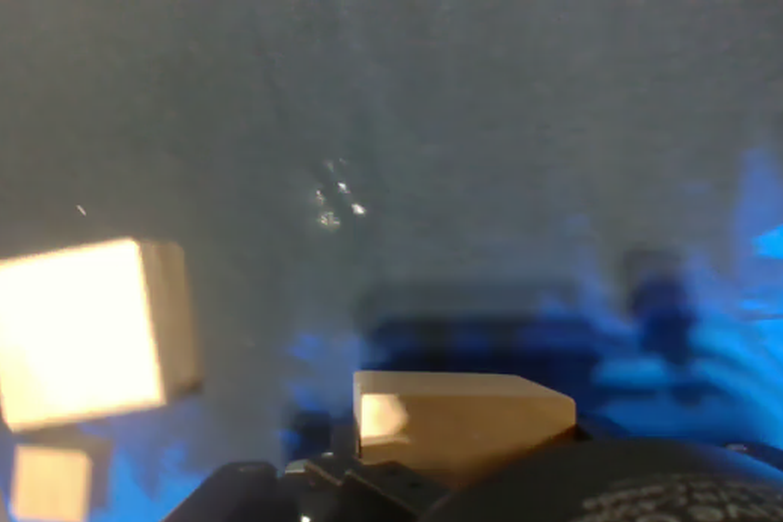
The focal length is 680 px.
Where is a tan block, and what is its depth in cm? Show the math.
Location: (59, 480)
Opposite edges: (15, 475), (108, 484)
Size in the image = √((108 − 15)² + (484 − 475)²) = 93 px
Actual size ≈ 3.8 cm
Distance from the camera = focal length × actual size / size in the image = 680 × 3.8 / 93 = 27.8 cm
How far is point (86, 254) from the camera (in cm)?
24.2
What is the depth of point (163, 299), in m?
0.26
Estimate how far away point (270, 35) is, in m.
0.29
